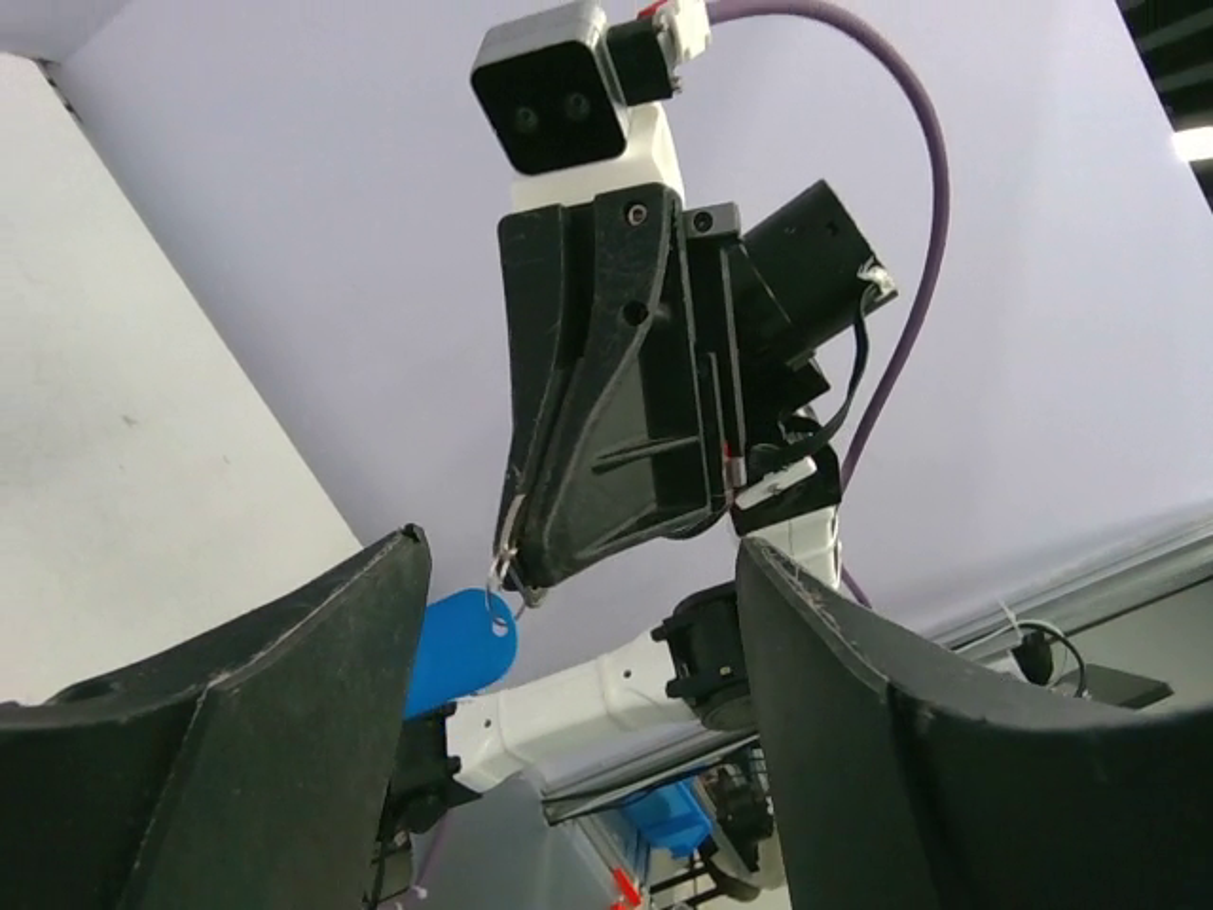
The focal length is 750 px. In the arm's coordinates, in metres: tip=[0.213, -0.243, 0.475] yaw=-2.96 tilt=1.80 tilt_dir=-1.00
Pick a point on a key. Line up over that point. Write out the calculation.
Key: at (506, 531)
Spot straight below the gripper: left of the image
Gap right in the image: about -0.001 m
Gap up in the image: about 0.025 m
Image right, in the arm's axes = (cos(yaw), sin(yaw)) = (cos(-2.96), sin(-2.96)) = (-0.984, -0.181)
Image up, in the arm's axes = (-sin(yaw), cos(yaw)) = (0.181, -0.984)
Move = gap right * image right + gap up * image up = -0.001 * (-0.984, -0.181) + 0.025 * (0.181, -0.984) = (0.006, -0.024) m
Goal = tip + move = (0.213, -0.243) + (0.006, -0.024) = (0.219, -0.267) m
Length of the move = sqrt(0.006^2 + (-0.024)^2) = 0.025 m
Lined up already (within 0.02 m)? 0.025 >= 0.02, so no
